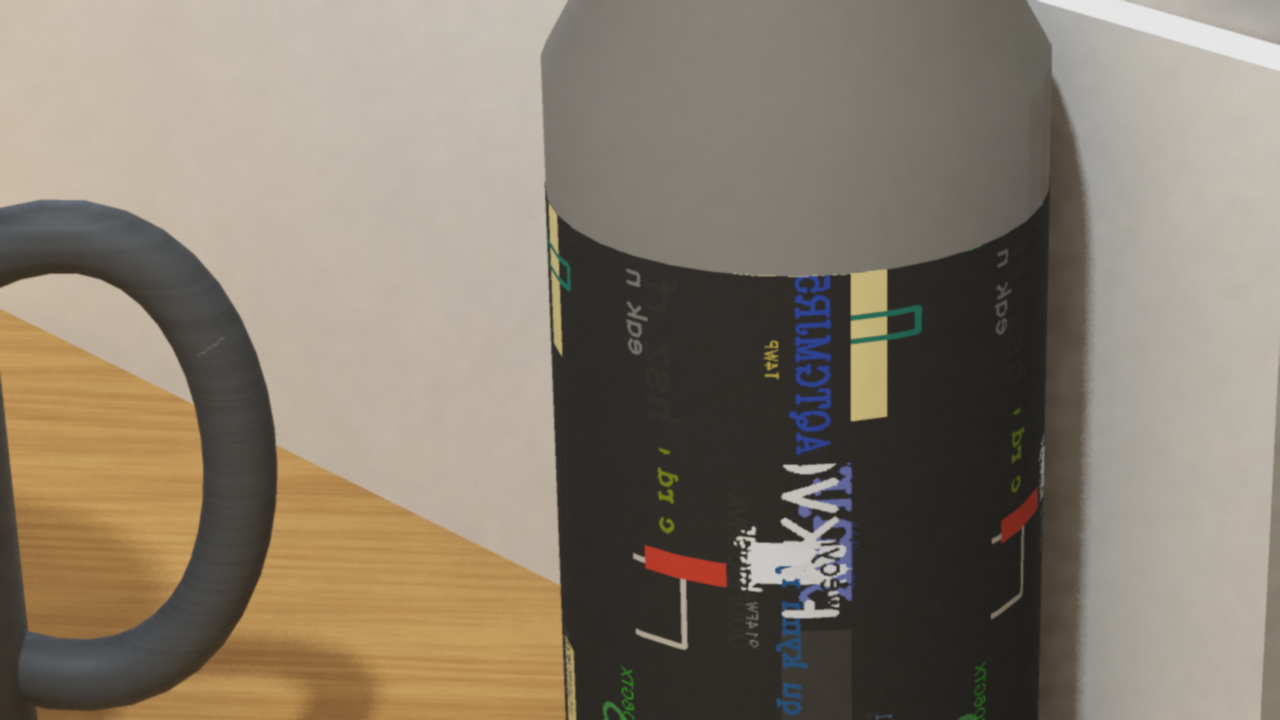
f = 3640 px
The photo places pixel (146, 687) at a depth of 49.8 centimetres.
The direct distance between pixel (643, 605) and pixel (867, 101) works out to 7.4 centimetres.
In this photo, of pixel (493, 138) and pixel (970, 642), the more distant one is pixel (493, 138).
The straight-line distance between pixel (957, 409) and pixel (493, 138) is 13.5 centimetres.
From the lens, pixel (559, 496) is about 47.0 centimetres away.
